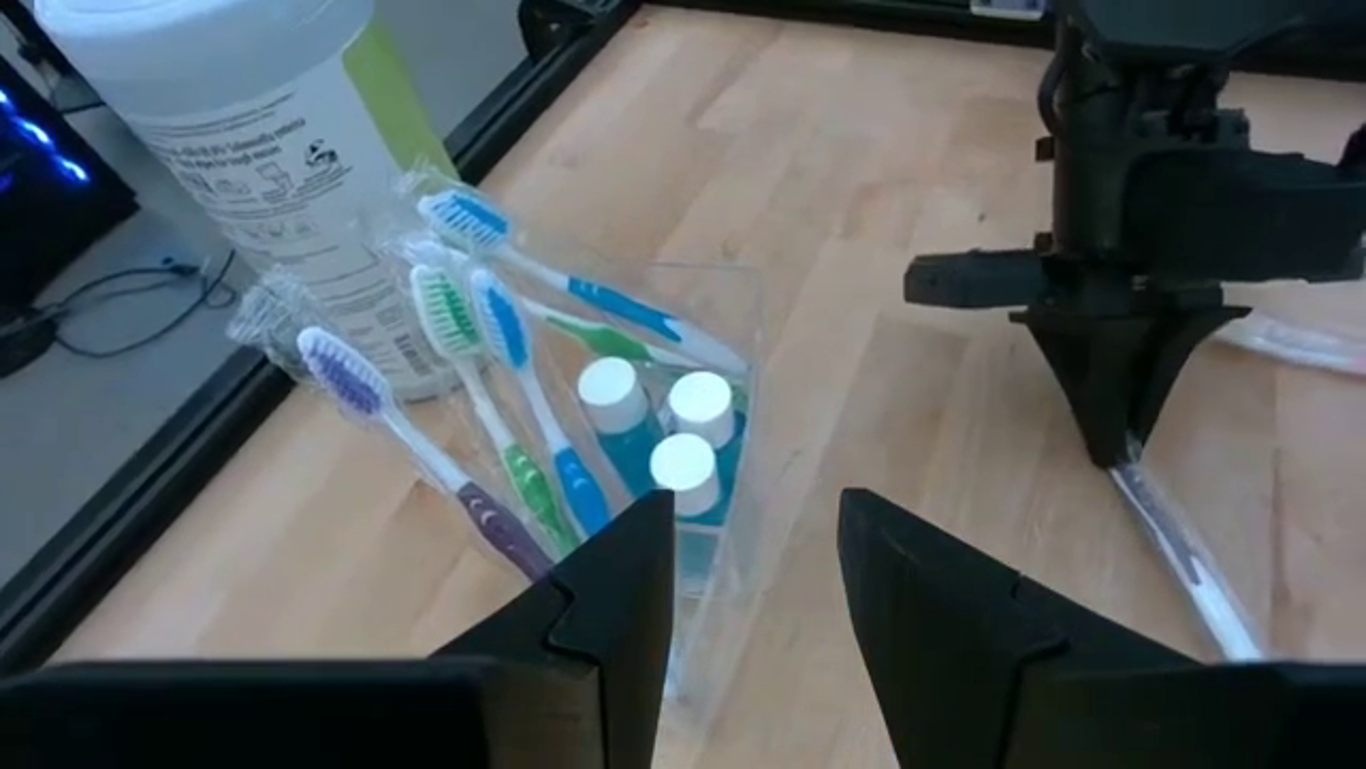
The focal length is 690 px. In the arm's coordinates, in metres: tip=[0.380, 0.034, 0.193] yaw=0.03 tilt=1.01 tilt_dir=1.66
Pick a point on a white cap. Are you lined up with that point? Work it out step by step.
White cap: at (686, 458)
Spot straight below the gripper: (762, 752)
Offset right in the picture ≈ -0.020 m
Offset up in the picture ≈ 0.074 m
Picture right, in the arm's axes = (cos(yaw), sin(yaw)) = (cos(0.03), sin(0.03)) = (1.000, 0.030)
Picture up, in the arm's axes = (-sin(yaw), cos(yaw)) = (-0.030, 1.000)
Move = offset right × picture right + offset up × picture up = -0.020 × (1.000, 0.030) + 0.074 × (-0.030, 1.000) = (-0.022, 0.073) m
Target = tip + move = (0.380, 0.034) + (-0.022, 0.073) = (0.358, 0.107) m
Distance to move = √((-0.022)² + 0.073²) = 0.076 m
Lined up (within 0.02 m)? 0.076 ≥ 0.02, so no
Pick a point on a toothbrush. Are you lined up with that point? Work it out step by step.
Toothbrush: at (344, 372)
Spot straight below the gripper: (762, 752)
Offset right in the picture ≈ -0.111 m
Offset up in the picture ≈ 0.071 m
Picture right, in the arm's axes = (cos(yaw), sin(yaw)) = (cos(0.03), sin(0.03)) = (1.000, 0.030)
Picture up, in the arm's axes = (-sin(yaw), cos(yaw)) = (-0.030, 1.000)
Move = offset right × picture right + offset up × picture up = -0.111 × (1.000, 0.030) + 0.071 × (-0.030, 1.000) = (-0.113, 0.068) m
Target = tip + move = (0.380, 0.034) + (-0.113, 0.068) = (0.267, 0.102) m
Distance to move = √((-0.113)² + 0.068²) = 0.132 m
Lined up (within 0.02 m)? 0.132 ≥ 0.02, so no
